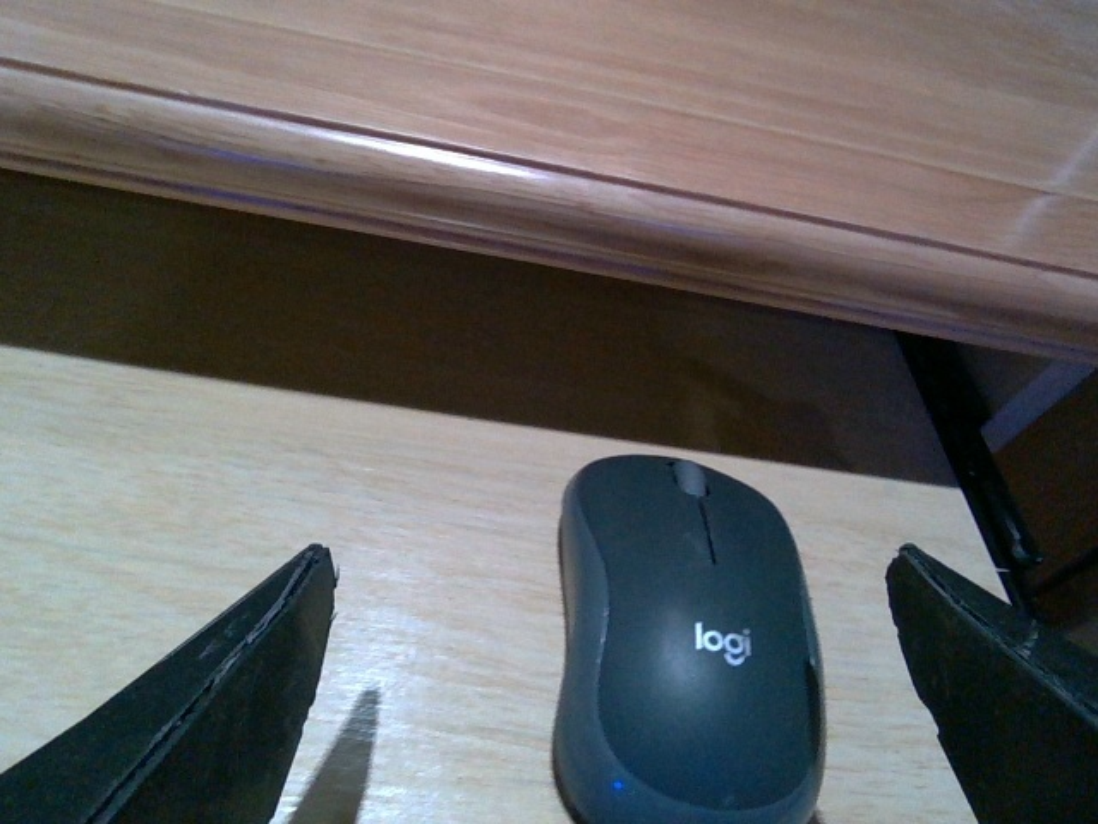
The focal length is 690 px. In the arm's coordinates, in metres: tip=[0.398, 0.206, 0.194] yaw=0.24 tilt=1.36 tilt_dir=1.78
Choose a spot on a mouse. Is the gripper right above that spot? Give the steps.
Mouse: at (692, 644)
Going straight down, the gripper lands at: (552, 716)
Error right in the image ≈ 0.024 m
Error up in the image ≈ 0.009 m
Image right, in the arm's axes = (cos(yaw), sin(yaw)) = (cos(0.24), sin(0.24)) = (0.971, 0.238)
Image up, in the arm's axes = (-sin(yaw), cos(yaw)) = (-0.238, 0.971)
Move = error right × image right + error up × image up = 0.024 × (0.971, 0.238) + 0.009 × (-0.238, 0.971) = (0.021, 0.014) m
Goal = tip + move = (0.398, 0.206) + (0.021, 0.014) = (0.419, 0.220) m
Length of the move = √(0.021² + 0.014²) = 0.025 m
Lined up (within 0.02 m)? 0.025 ≥ 0.02, so no
